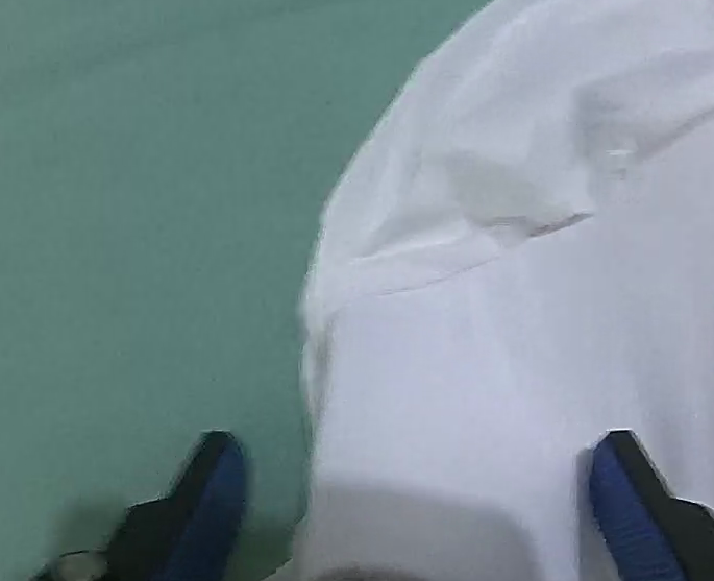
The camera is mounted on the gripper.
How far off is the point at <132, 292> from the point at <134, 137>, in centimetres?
Approximately 4.4 centimetres
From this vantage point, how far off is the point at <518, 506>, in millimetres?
Approximately 105 millimetres
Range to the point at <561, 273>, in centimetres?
Approximately 13.2 centimetres
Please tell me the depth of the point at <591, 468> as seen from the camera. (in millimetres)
Approximately 108 millimetres
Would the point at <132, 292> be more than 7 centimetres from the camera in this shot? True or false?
True
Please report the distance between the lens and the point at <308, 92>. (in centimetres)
Approximately 15.8 centimetres
